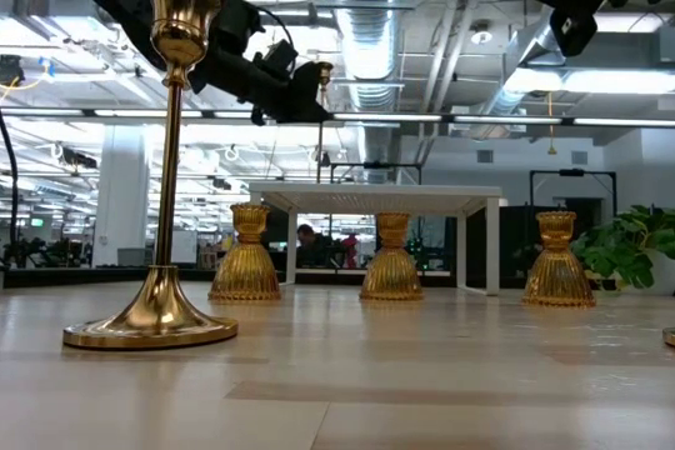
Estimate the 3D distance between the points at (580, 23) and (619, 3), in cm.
3.7
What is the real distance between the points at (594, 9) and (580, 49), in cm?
4.5
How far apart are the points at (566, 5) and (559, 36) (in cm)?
7.1
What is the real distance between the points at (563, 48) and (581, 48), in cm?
2.0
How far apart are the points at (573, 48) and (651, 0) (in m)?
0.08
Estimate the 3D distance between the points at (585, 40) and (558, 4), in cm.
6.7
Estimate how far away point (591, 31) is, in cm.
44.6
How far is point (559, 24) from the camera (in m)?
0.49
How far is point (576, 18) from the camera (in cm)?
42.5
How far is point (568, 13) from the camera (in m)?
0.42
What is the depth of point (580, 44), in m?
0.46
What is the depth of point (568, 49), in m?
0.47
